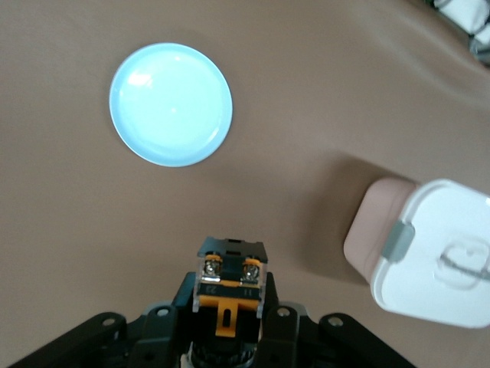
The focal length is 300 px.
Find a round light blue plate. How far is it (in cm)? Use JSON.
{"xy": [171, 105], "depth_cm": 47.0}
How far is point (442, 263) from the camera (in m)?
0.504
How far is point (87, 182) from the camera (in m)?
0.472
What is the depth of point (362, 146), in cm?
58.3
